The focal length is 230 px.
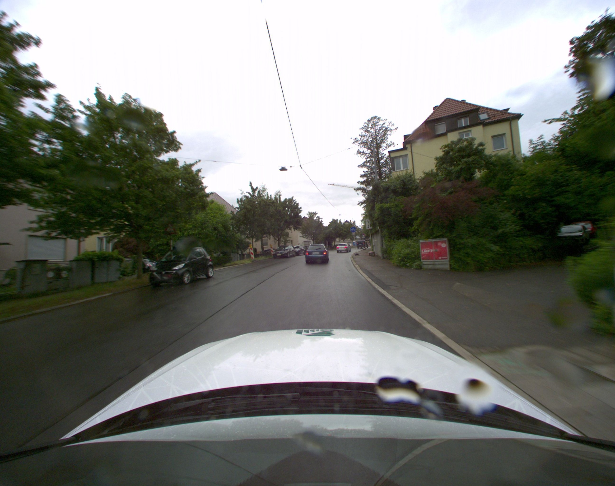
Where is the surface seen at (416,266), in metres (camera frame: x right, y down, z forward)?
(4.85, 1.13, 10.62)

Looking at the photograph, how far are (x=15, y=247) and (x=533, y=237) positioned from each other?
27830 millimetres

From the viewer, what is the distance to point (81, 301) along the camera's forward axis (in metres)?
6.96

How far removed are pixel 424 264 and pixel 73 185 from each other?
13.9m

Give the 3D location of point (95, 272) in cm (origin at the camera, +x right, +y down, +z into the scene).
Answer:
(-1123, 155, 1193)

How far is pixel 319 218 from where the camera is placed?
47836mm

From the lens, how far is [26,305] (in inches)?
248

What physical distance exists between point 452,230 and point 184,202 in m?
13.1

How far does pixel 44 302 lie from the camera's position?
257 inches

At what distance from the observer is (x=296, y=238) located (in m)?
52.7

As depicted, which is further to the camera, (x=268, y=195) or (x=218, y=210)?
(x=268, y=195)

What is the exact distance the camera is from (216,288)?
8.09 metres

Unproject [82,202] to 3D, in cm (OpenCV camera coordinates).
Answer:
(-879, -148, 881)

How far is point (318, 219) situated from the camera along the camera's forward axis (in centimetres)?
4971

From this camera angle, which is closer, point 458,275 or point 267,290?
point 267,290

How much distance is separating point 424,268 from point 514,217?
645cm

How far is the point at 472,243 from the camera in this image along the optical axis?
973cm

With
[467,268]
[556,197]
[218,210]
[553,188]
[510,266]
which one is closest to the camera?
[467,268]

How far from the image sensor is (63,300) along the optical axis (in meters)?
6.88

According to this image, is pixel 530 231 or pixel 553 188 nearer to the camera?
pixel 553 188

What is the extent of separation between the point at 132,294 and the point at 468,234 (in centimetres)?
1455

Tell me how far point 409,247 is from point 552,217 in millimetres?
8968

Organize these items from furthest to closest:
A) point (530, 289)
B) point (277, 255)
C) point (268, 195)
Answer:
point (268, 195), point (277, 255), point (530, 289)
